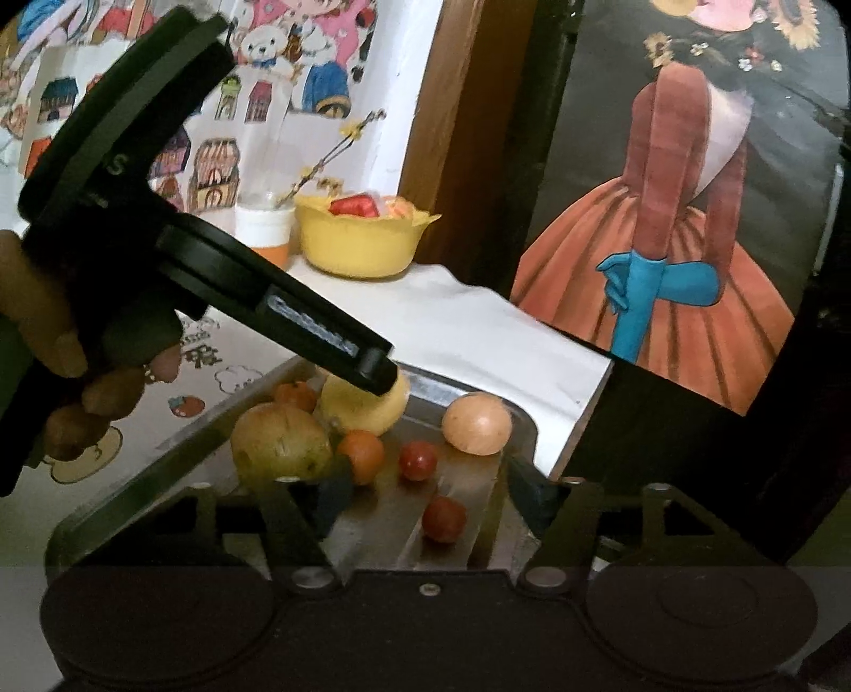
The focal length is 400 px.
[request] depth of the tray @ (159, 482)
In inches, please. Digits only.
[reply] 7.2
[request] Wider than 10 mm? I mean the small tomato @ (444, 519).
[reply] Yep.
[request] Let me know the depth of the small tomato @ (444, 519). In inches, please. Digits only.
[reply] 7.6
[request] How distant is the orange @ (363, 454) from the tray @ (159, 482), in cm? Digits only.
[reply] 12.4
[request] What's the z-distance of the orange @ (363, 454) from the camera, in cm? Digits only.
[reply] 21.9
